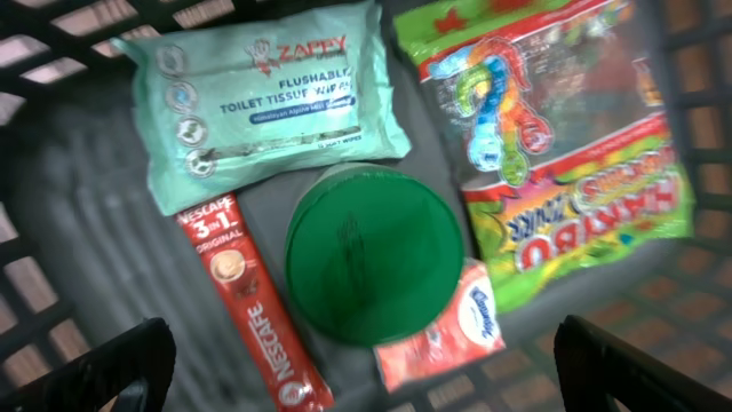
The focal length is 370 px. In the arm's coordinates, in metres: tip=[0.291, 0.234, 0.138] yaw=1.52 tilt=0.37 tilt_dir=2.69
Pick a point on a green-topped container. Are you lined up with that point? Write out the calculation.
Green-topped container: pixel (374, 239)
Spot straight below the gripper: (349, 290)
Offset right in the image ~ 0.009 m
Offset up in the image ~ 0.018 m
Image right, in the arm's axes = (cos(yaw), sin(yaw)) = (cos(1.52), sin(1.52)) = (0.051, 0.999)
Image up, in the arm's axes = (-sin(yaw), cos(yaw)) = (-0.999, 0.051)
Move = offset right * image right + offset up * image up = 0.009 * (0.051, 0.999) + 0.018 * (-0.999, 0.051) = (-0.018, 0.010) m
Goal = tip + move = (0.291, 0.234) + (-0.018, 0.010) = (0.273, 0.244) m
Length of the move = sqrt((-0.018)**2 + 0.010**2) = 0.021 m
Lined up (within 0.02 m)? 0.021 >= 0.02, so no
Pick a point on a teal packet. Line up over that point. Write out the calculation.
Teal packet: pixel (263, 95)
Spot straight below the gripper: (349, 290)
Offset right in the image ~ -0.034 m
Offset up in the image ~ 0.074 m
Image right, in the arm's axes = (cos(yaw), sin(yaw)) = (cos(1.52), sin(1.52)) = (0.051, 0.999)
Image up, in the arm's axes = (-sin(yaw), cos(yaw)) = (-0.999, 0.051)
Move = offset right * image right + offset up * image up = -0.034 * (0.051, 0.999) + 0.074 * (-0.999, 0.051) = (-0.076, -0.030) m
Goal = tip + move = (0.291, 0.234) + (-0.076, -0.030) = (0.215, 0.204) m
Length of the move = sqrt((-0.076)**2 + (-0.030)**2) = 0.082 m
Lined up before the move (within 0.02 m)? 0.082 >= 0.02, so no
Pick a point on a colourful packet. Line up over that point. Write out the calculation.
Colourful packet: pixel (461, 338)
Spot straight below the gripper: (349, 290)
Offset right in the image ~ 0.068 m
Offset up in the image ~ -0.050 m
Image right, in the arm's axes = (cos(yaw), sin(yaw)) = (cos(1.52), sin(1.52)) = (0.051, 0.999)
Image up, in the arm's axes = (-sin(yaw), cos(yaw)) = (-0.999, 0.051)
Move = offset right * image right + offset up * image up = 0.068 * (0.051, 0.999) + (-0.050) * (-0.999, 0.051) = (0.053, 0.065) m
Goal = tip + move = (0.291, 0.234) + (0.053, 0.065) = (0.344, 0.299) m
Length of the move = sqrt(0.053**2 + 0.065**2) = 0.084 m
Lined up before the move (within 0.02 m)? 0.084 >= 0.02, so no
